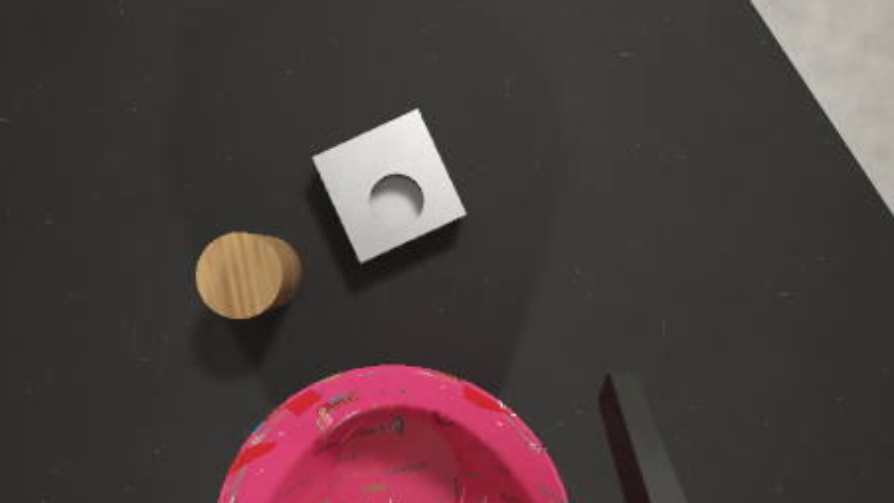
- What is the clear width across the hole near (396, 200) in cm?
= 3.1
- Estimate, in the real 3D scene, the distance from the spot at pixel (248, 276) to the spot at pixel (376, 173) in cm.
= 9.1
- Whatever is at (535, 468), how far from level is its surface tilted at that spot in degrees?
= 68
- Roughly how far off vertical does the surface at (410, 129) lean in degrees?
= 90
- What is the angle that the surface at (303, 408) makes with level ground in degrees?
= 67
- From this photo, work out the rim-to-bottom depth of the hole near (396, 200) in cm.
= 1.4
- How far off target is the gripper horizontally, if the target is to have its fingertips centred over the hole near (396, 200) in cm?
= 5.3
